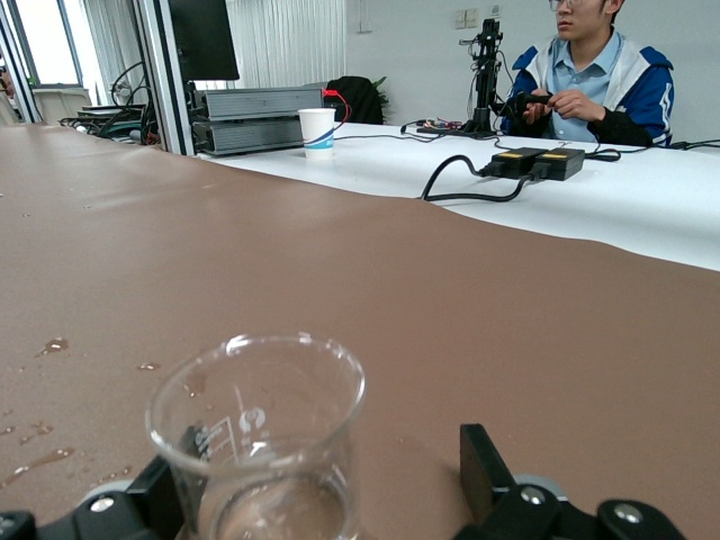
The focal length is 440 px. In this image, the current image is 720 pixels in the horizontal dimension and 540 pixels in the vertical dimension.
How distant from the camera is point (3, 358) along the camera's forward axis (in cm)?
22.7

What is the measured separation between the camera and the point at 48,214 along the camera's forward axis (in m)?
0.47

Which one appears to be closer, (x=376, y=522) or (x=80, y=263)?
(x=376, y=522)

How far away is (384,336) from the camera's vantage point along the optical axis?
9.34 inches

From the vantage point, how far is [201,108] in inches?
32.75

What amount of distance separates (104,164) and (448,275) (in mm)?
691

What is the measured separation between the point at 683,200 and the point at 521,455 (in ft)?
1.57

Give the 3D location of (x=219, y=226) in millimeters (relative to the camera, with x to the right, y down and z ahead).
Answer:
(-137, -43, 417)

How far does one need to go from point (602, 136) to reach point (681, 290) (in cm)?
87.2

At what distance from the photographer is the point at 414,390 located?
0.643 feet

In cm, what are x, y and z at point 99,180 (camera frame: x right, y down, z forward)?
(-38.1, -13.2, 62.6)

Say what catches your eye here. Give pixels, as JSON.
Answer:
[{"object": "glass cup", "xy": [261, 432]}]

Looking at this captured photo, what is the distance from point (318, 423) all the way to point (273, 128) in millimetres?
820

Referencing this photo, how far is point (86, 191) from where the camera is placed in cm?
56.2

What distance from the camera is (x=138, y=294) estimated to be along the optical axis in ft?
0.95

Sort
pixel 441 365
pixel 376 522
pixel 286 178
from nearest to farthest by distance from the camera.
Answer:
pixel 376 522
pixel 441 365
pixel 286 178

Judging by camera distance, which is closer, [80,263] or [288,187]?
[80,263]

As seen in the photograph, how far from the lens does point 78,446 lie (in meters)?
0.17
